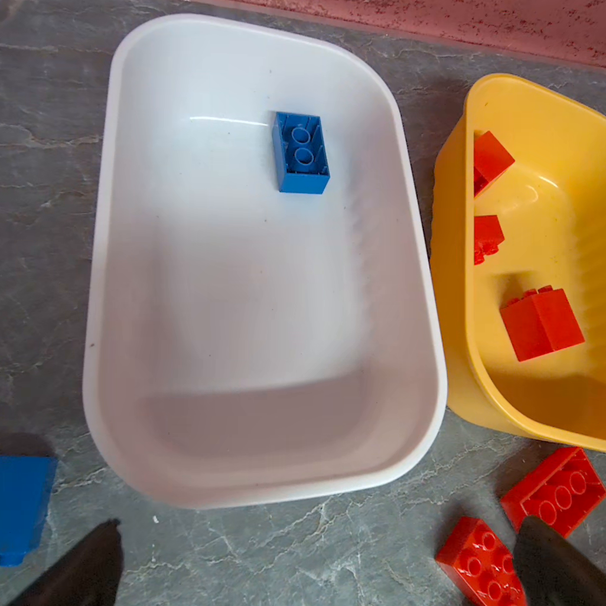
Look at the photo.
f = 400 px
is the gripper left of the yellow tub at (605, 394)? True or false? true
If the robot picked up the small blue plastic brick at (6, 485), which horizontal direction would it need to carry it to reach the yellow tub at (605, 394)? right
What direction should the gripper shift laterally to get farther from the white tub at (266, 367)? right
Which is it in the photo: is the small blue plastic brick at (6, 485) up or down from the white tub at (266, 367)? down
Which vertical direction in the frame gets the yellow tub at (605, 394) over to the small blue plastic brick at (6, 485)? down
